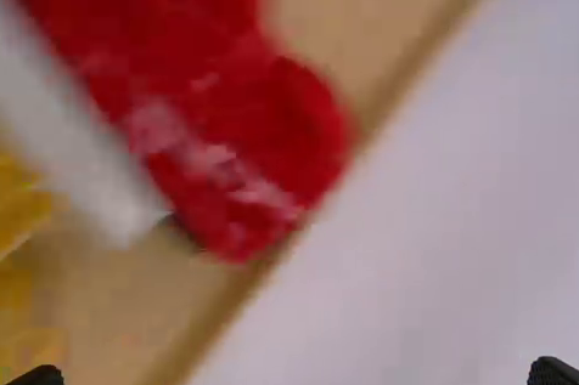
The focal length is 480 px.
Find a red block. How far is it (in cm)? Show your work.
Location: (225, 126)
Opposite edges: (110, 121), (260, 12)
Span in the image = √((260 - 110)² + (121 - 12)²) = 185 px
Actual span ≈ 5.0 cm
Distance = focal length × actual span / span in the image = 480 × 5.0 / 185 = 13.0 cm
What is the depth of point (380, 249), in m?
0.198
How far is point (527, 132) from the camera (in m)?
0.224
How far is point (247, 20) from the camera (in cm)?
12.8
